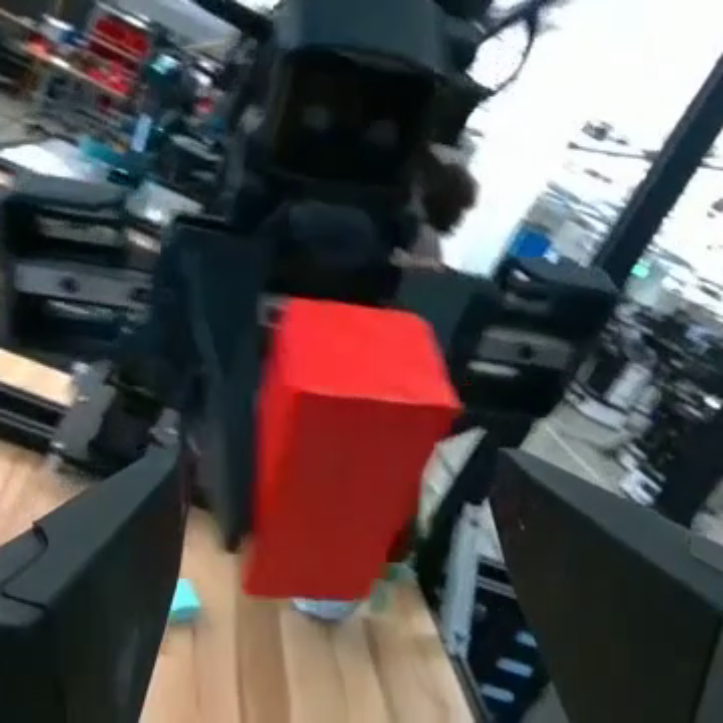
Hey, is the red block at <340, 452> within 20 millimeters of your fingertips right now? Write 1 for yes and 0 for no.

1

